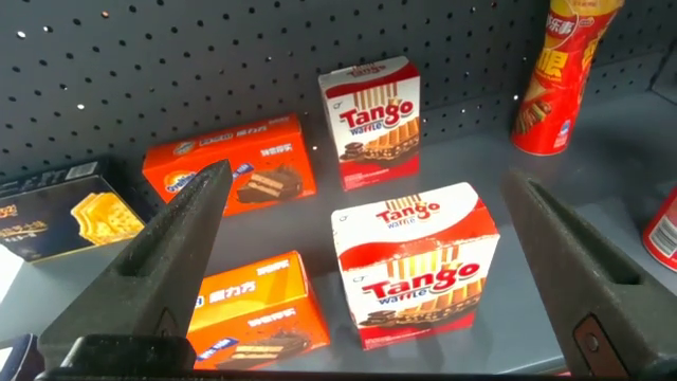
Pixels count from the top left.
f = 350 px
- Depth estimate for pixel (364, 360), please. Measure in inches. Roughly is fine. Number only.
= 12
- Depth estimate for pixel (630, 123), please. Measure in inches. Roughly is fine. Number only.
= 18
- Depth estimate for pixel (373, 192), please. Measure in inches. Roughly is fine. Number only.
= 17
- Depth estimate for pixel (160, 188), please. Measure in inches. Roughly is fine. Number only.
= 15
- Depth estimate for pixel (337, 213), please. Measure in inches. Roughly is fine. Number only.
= 9
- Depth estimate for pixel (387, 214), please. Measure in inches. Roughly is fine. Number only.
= 9
